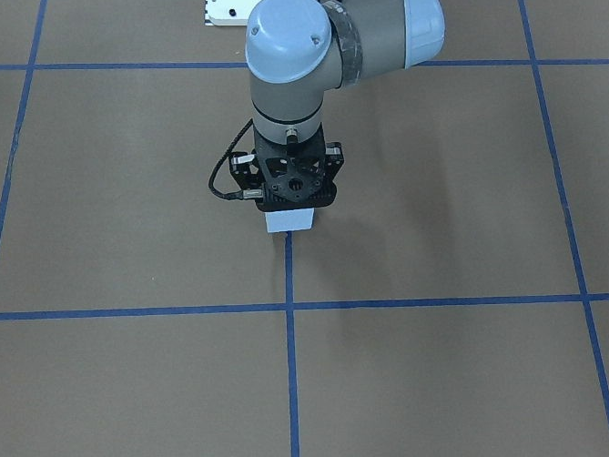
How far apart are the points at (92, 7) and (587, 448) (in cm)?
97.7
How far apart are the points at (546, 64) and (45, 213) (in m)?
0.800
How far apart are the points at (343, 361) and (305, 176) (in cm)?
27.1
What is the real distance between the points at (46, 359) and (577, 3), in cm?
100.0
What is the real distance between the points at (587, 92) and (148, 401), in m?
0.802
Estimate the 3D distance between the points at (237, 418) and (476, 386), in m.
0.305
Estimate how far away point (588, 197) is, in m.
0.925
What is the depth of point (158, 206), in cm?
88.3
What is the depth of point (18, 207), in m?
0.877
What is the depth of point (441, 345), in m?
0.824
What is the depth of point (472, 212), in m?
0.906
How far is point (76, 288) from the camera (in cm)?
83.1
